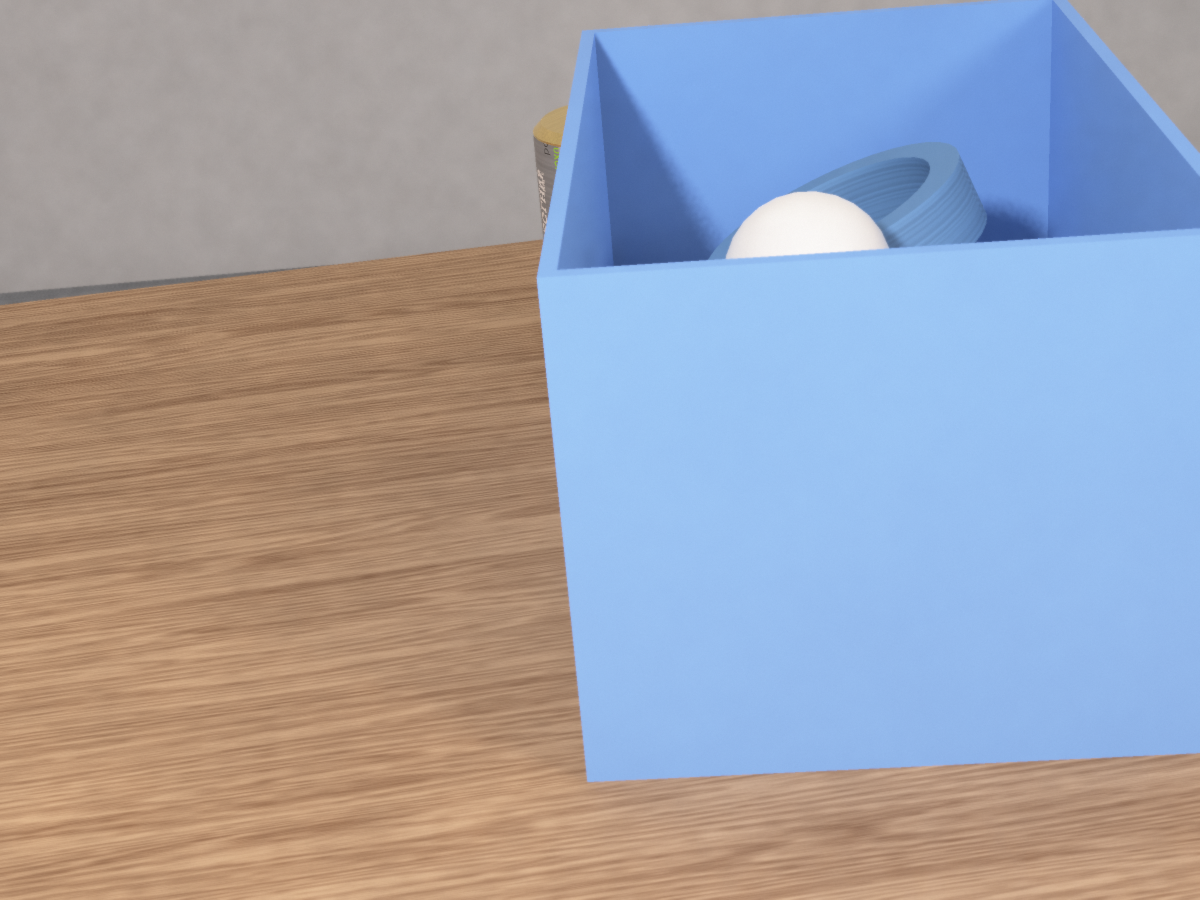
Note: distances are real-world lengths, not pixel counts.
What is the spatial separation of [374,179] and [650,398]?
2.603 metres

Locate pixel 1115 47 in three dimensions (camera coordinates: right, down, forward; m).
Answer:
(0.816, -0.637, 3.034)

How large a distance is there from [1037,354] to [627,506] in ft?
0.412

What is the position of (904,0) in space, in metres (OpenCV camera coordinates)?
(0.476, -0.702, 2.992)

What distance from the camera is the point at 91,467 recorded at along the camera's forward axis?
0.857 metres

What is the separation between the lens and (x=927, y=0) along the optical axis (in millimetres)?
2993

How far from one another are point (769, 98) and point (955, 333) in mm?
297

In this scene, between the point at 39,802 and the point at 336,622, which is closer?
the point at 39,802

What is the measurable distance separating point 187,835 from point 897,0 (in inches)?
102.34

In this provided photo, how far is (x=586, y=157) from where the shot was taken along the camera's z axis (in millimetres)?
700

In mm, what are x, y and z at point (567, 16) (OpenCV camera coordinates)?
(-51, -676, 2988)

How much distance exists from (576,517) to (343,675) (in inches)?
5.96

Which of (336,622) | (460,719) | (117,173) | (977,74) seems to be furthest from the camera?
(117,173)

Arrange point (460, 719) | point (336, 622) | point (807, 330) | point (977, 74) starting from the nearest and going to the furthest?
point (807, 330)
point (460, 719)
point (336, 622)
point (977, 74)

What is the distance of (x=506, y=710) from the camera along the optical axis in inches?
25.54

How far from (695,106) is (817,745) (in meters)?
0.322

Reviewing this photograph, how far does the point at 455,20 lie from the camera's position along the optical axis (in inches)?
117.54

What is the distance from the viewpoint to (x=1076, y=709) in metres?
0.590

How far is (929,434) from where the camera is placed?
552mm

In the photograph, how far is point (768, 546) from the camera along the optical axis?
569 millimetres

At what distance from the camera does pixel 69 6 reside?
2.959m
